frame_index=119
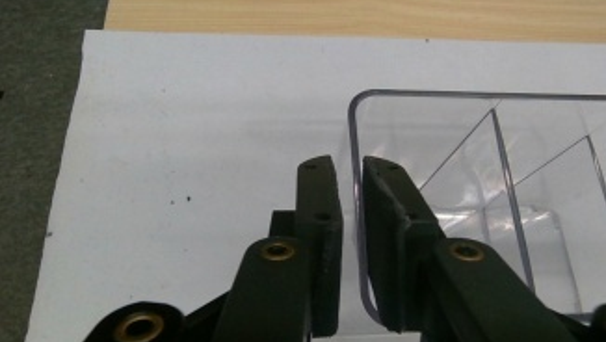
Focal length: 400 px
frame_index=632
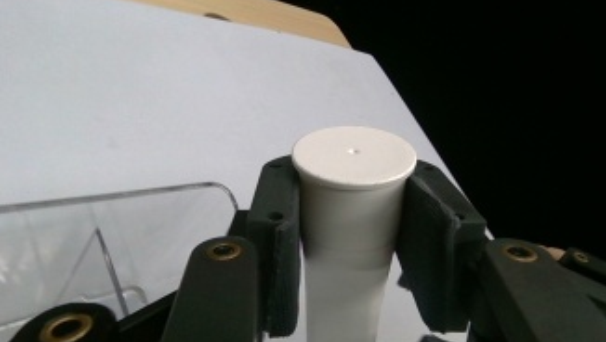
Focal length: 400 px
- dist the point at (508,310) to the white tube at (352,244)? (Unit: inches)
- 1.7 in
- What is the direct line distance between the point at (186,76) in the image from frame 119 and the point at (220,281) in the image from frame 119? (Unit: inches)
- 4.5 in
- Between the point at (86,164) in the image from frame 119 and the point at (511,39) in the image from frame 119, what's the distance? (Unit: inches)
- 10.9 in
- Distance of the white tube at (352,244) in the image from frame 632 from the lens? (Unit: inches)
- 3.9 in
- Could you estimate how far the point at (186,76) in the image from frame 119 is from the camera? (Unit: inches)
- 9.1 in
